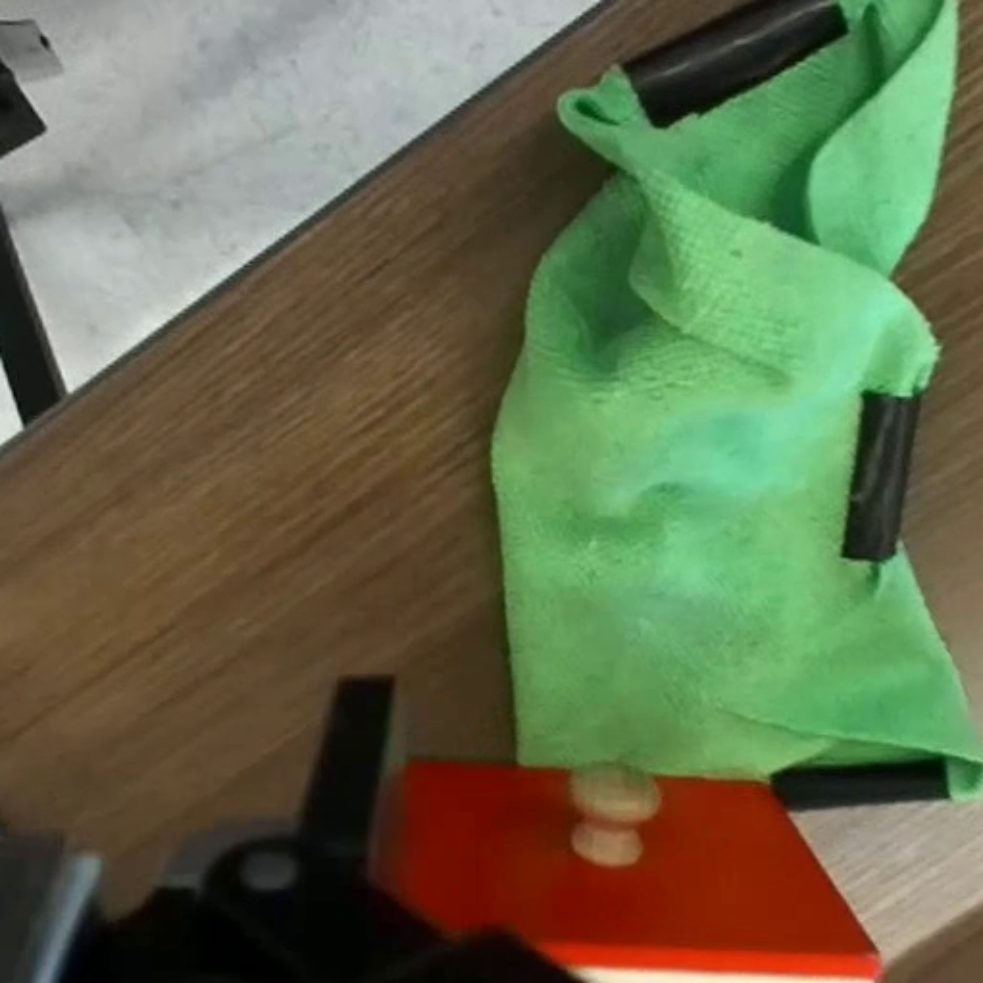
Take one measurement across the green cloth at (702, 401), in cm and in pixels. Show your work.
Actual size ≈ 10.4 cm
Edge pixels: (499, 413), (927, 389)
Apparent size = √((927 - 499)² + (413 - 389)²) = 429 px
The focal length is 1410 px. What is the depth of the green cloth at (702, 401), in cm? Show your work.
Distance from the camera = focal length × actual size / apparent size = 1410 × 10.4 / 429 = 34.2 cm
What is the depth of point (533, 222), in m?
0.341
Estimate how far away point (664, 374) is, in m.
0.324
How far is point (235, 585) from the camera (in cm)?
36.8
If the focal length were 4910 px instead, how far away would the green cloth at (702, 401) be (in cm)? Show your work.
Distance from the camera = focal length × actual size / apparent size = 4910 × 10.4 / 429 = 119.0 cm
